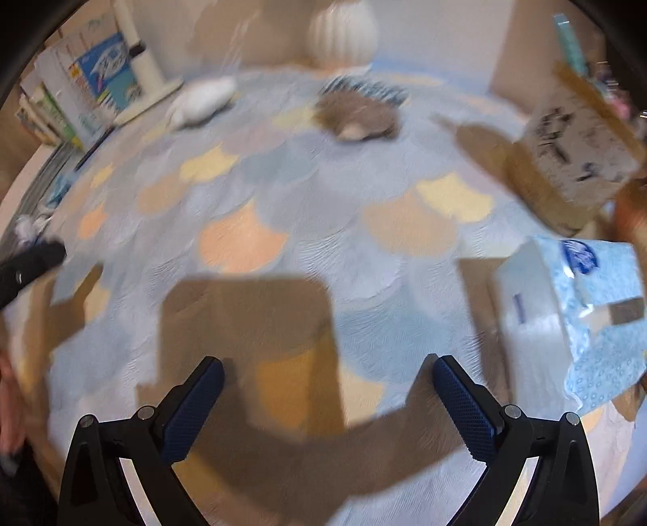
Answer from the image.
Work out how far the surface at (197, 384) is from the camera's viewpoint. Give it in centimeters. 8.3cm
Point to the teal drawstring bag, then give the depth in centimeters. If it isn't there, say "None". None
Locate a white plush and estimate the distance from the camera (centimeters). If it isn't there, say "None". (202, 101), 17.1cm
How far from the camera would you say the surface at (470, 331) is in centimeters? 11.2cm
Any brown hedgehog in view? yes
